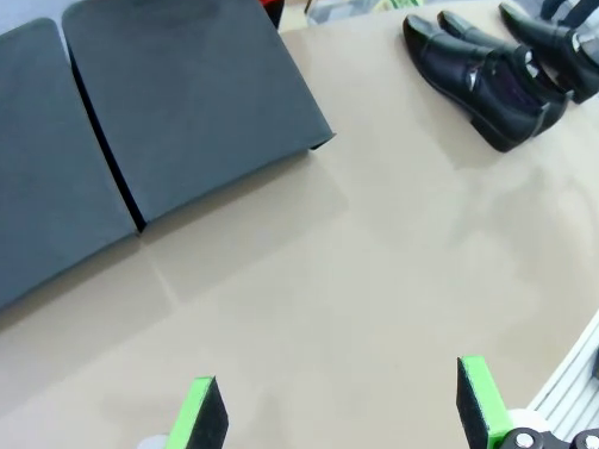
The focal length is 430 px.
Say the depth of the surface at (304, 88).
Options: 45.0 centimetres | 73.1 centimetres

45.0 centimetres

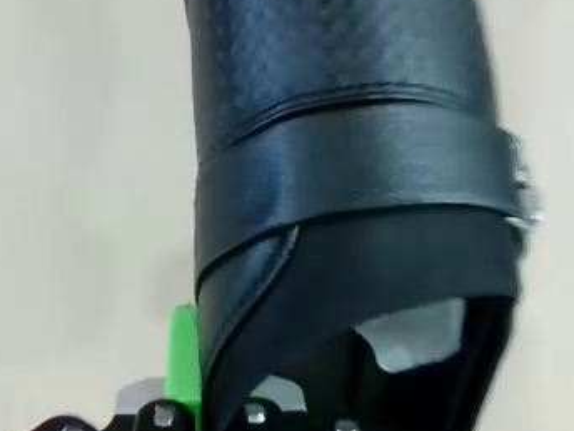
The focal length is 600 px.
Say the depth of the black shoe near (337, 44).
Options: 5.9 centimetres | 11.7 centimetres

11.7 centimetres

